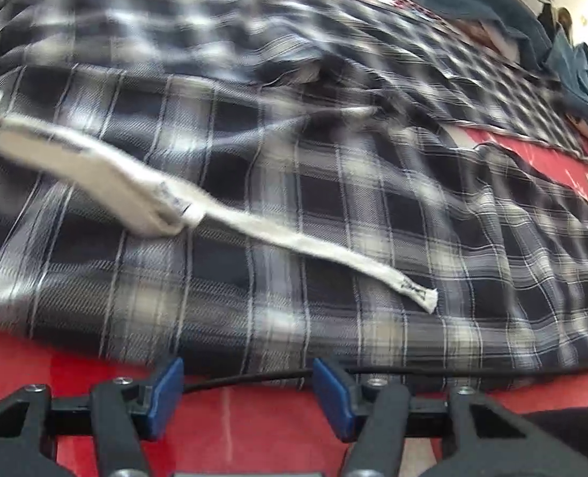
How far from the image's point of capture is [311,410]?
188 millimetres

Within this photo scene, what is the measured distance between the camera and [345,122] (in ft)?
0.948

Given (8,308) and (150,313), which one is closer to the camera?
(8,308)

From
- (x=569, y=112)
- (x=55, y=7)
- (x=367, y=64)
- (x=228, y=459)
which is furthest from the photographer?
(x=569, y=112)

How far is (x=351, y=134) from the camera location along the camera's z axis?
0.285 meters

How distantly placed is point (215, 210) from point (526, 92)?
0.643 metres

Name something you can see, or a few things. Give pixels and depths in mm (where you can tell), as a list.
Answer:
- white drawstring (297, 241): 218 mm
- black cable (459, 371)

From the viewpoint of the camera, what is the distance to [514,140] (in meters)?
0.436

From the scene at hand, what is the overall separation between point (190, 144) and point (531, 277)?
28.1cm

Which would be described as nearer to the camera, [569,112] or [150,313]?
[150,313]

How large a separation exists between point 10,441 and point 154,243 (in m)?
0.125

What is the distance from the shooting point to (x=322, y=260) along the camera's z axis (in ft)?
0.718

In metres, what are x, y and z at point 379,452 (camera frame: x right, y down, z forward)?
(0.017, 0.040, 0.068)

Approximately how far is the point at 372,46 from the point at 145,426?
1.407 feet

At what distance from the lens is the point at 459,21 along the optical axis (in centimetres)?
62.6

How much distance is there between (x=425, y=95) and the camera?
0.395 meters

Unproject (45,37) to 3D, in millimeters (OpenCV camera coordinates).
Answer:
(-171, -151, 221)

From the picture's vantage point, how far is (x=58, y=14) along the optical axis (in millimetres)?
239
